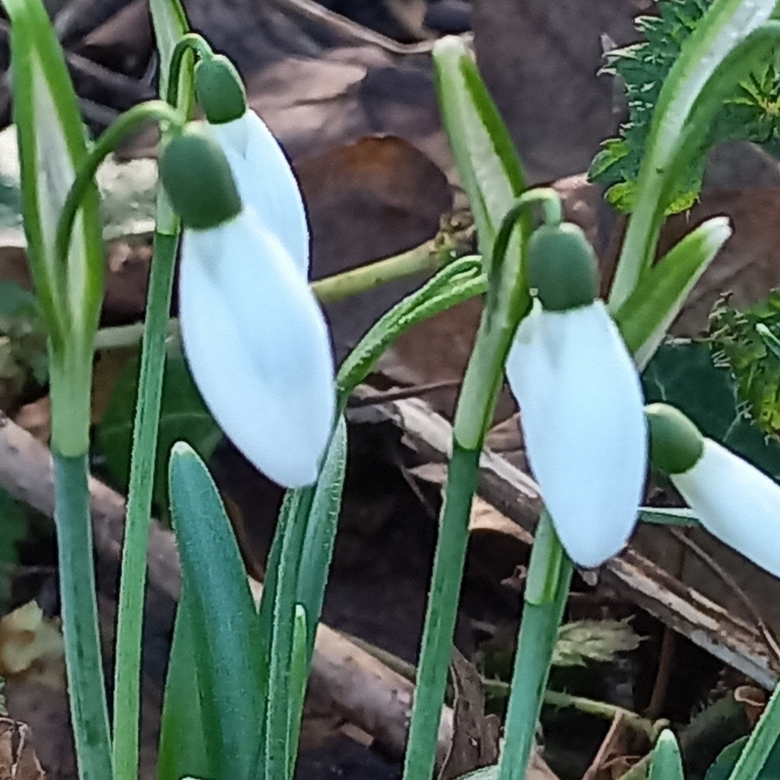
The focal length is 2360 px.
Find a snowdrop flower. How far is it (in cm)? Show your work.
Position in the image: (248, 313)
Edges: (193, 125), (301, 485)
Size in the image = sqrt((301 - 193)^2 + (485 - 125)^2) = 376 px
True size: about 2.4 cm
Depth = focal length * true size / size in the image = 2360 * 2.4 / 376 = 15.1 cm
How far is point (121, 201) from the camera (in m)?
0.312
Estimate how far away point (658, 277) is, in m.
0.168
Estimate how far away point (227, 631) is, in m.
0.193
